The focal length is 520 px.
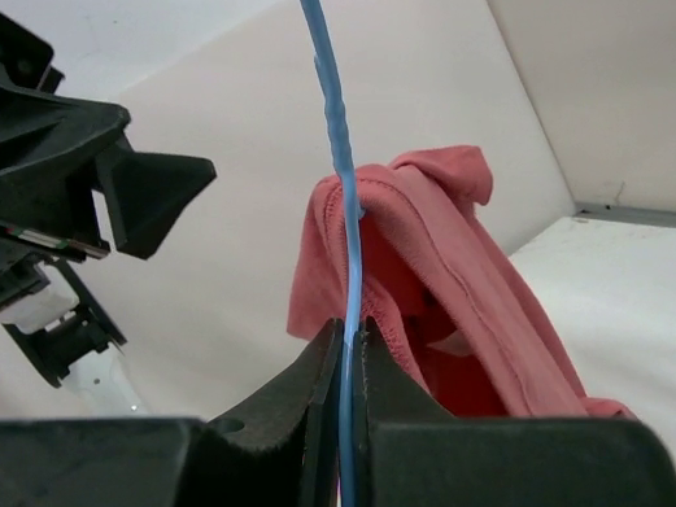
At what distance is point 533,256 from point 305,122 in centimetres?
45.1

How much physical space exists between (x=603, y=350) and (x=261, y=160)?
1.806 ft

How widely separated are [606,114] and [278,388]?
85.5 centimetres

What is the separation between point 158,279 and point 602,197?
771mm

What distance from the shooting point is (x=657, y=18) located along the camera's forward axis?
632 mm

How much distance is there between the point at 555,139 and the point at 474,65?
0.21m

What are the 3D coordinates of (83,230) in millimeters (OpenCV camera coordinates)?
(-140, -13, 291)

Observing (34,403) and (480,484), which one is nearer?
(480,484)

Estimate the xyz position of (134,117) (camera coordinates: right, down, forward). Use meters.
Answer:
(-0.287, -0.192, 0.744)

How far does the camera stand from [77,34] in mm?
704

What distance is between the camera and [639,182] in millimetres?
808

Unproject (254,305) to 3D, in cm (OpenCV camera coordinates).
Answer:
(-13.4, 8.4, 84.2)

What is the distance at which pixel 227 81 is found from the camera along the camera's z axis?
76.9 centimetres

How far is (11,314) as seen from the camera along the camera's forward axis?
45.0 centimetres

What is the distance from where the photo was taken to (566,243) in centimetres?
86.4

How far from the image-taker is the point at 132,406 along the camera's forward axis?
0.57m

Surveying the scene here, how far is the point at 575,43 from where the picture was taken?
2.507 ft

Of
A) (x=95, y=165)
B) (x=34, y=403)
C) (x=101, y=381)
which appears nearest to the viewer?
(x=95, y=165)

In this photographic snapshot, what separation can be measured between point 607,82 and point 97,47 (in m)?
0.73

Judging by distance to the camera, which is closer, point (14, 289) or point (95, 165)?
point (95, 165)

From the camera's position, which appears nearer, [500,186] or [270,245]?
[270,245]

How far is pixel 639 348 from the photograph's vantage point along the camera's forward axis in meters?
0.57

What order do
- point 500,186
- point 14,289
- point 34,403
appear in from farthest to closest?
point 500,186 → point 34,403 → point 14,289
